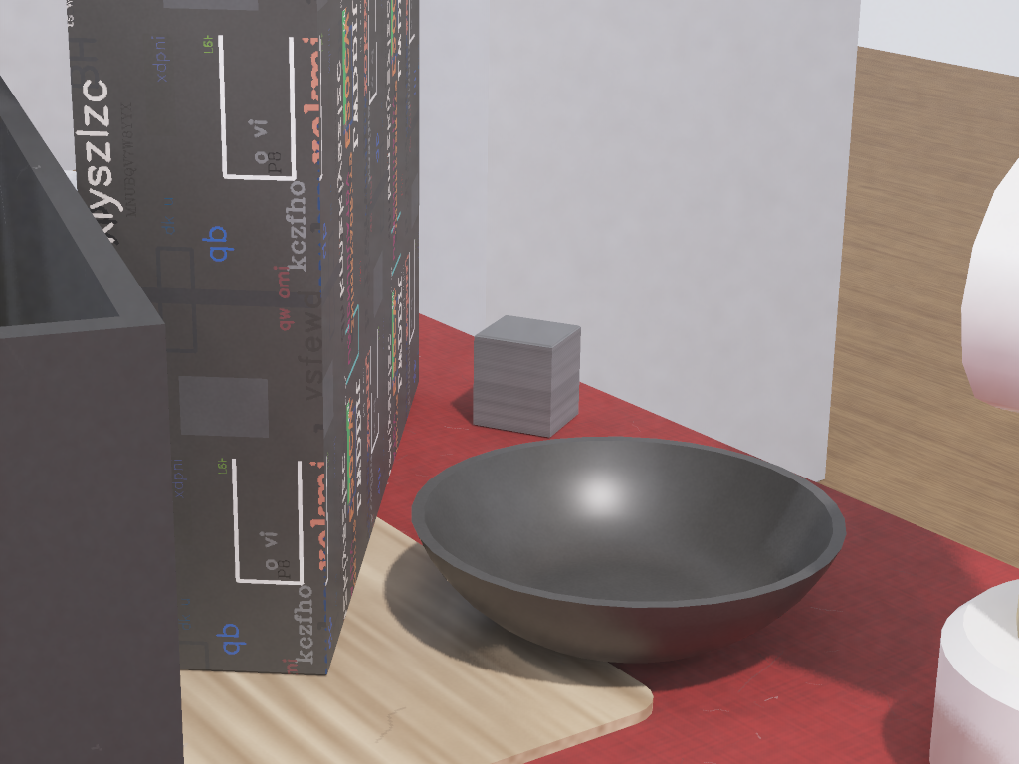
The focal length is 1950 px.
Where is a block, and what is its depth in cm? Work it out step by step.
Position in the image: (526, 375)
Opposite edges: (473, 375), (578, 378)
Size in pixels = sqrt((578 - 473)^2 + (378 - 375)^2) = 105 px
Real size ≈ 3.2 cm
Depth = focal length * real size / size in pixels = 1950 * 3.2 / 105 = 59.4 cm
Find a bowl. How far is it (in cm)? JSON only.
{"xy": [627, 543], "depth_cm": 49.3}
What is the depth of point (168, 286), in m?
0.407
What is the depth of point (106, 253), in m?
0.318
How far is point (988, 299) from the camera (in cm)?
35.9
